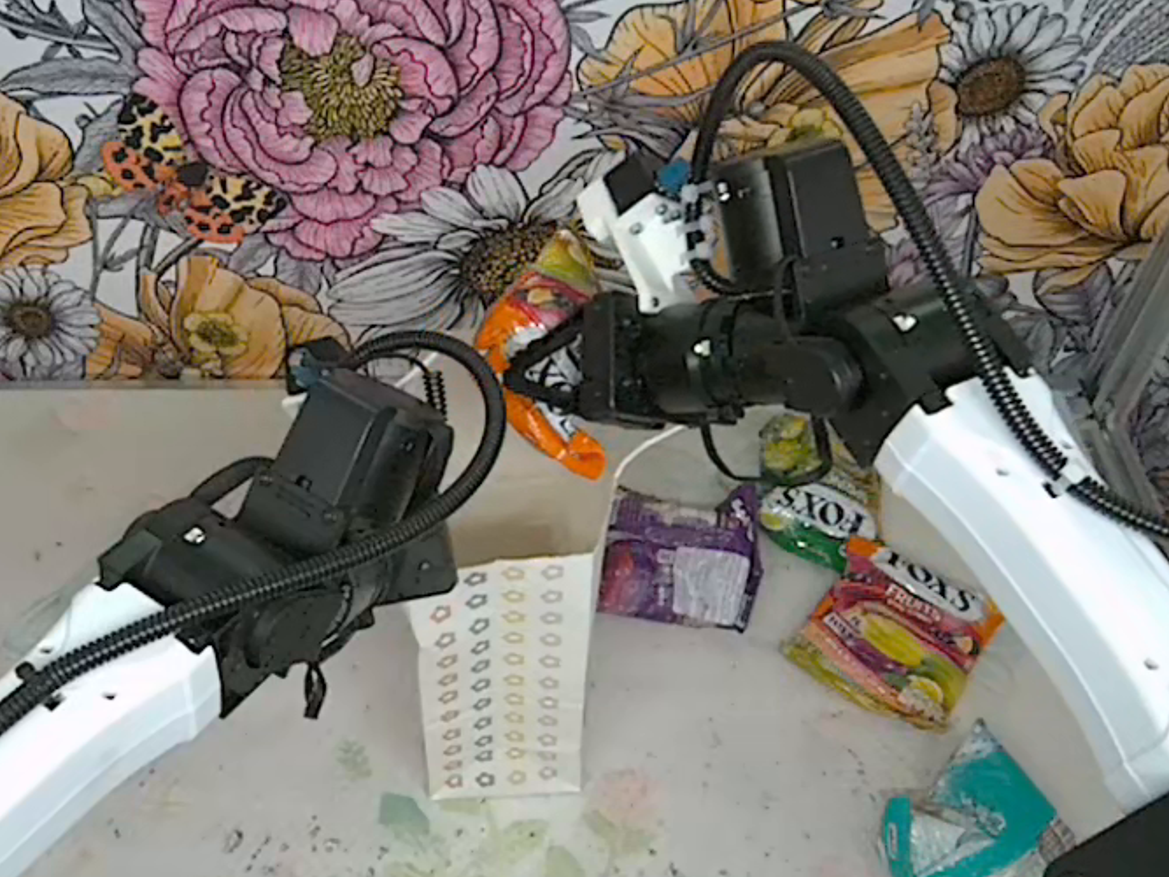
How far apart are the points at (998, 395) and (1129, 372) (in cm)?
82.3
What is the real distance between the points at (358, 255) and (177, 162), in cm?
17.1
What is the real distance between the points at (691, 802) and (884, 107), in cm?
55.5
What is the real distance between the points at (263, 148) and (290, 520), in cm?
57.2
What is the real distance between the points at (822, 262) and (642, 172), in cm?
14.2
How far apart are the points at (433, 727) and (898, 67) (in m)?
0.620
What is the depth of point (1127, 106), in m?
1.055
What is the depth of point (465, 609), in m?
0.797
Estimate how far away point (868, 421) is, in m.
0.585
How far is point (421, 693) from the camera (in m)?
0.859
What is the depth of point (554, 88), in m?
1.041
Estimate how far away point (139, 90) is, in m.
1.040
